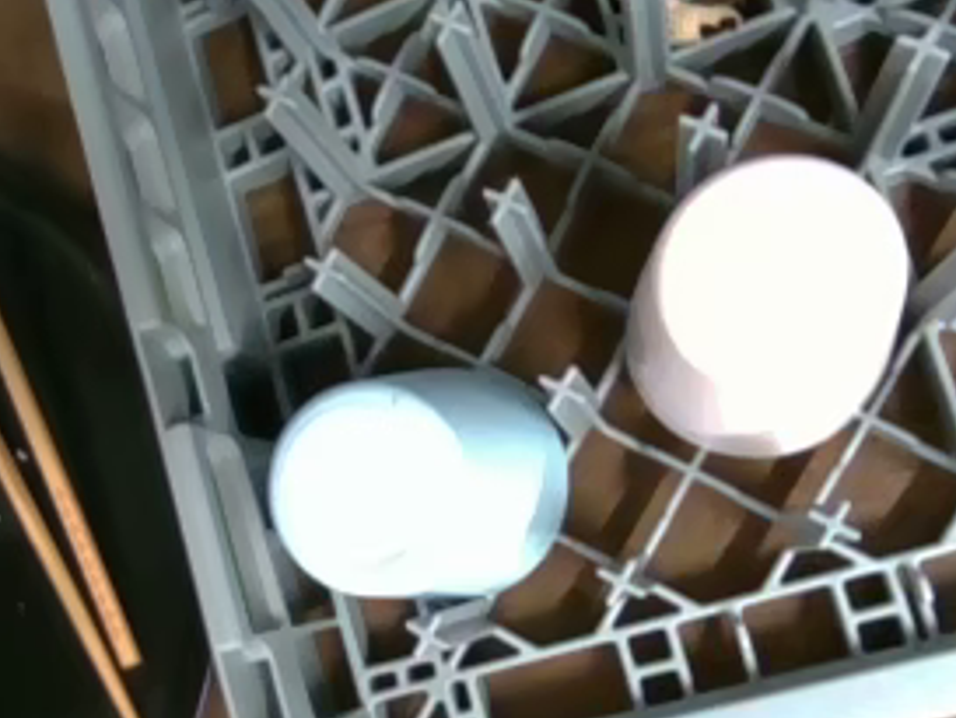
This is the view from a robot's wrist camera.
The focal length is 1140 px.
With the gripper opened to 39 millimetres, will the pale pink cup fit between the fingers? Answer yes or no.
no

